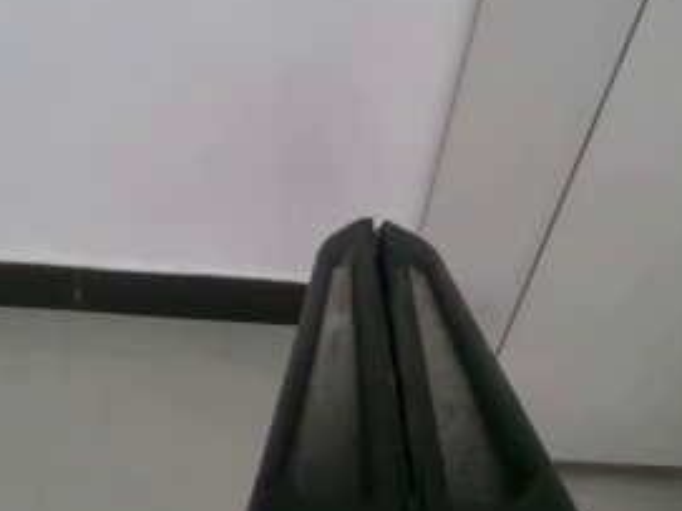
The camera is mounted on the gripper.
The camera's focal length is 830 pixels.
### I'm trying to figure out if the spot at (275, 109) or the spot at (620, 285) is closer to the camera. Which? Return JSON.
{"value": "spot at (620, 285)"}

### Using depth, how far is the spot at (159, 414) from the spot at (132, 471)? Give it in inches. Return JSON.
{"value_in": 2.7}

### Tell me how far into the scene the spot at (132, 471) sits, measured from the camera. Give it in inches. Return JSON.
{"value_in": 30.4}

### I'd like the distance from the camera to the spot at (84, 497). Give it in inches. Return JSON.
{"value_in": 29.5}

### Compute the depth of the spot at (149, 177) in camera coordinates. Give it in inches. Return JSON.
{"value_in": 30.9}

### Work out how far the spot at (159, 414) is from the camera's viewpoint. Give it in inches. Return JSON.
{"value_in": 32.2}

